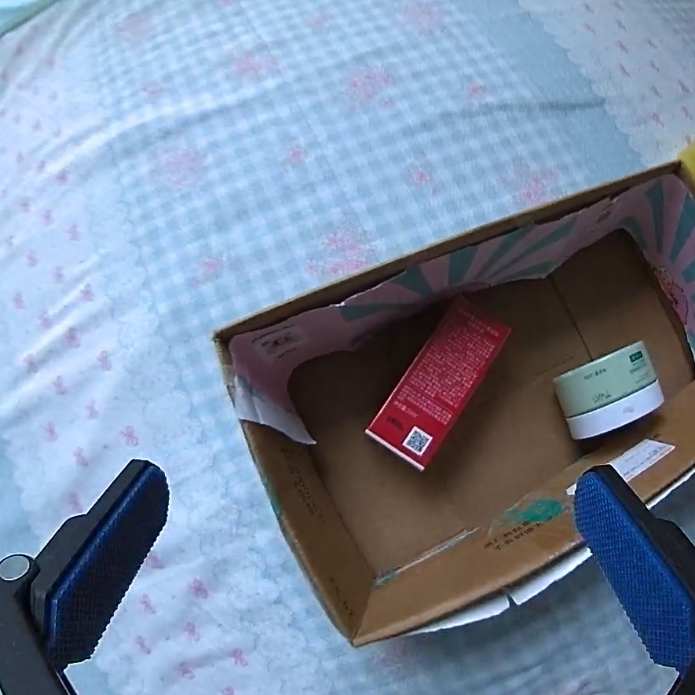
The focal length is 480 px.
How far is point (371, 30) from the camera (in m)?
0.389
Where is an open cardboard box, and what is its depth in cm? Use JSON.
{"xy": [326, 540], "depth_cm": 24.2}
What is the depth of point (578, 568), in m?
0.294
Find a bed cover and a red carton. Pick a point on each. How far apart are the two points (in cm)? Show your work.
Bed cover: at (137, 202), depth ≈ 35.2 cm
Red carton: at (440, 383), depth ≈ 28.4 cm
Offset across the image ≈ 26.9 cm
Depth offset = 35.2 - 28.4 = 6.8 cm
Total distance = √(offset across the image² + depth offset²) = √(26.9² + 6.8²) = 27.7 cm
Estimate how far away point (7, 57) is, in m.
0.387
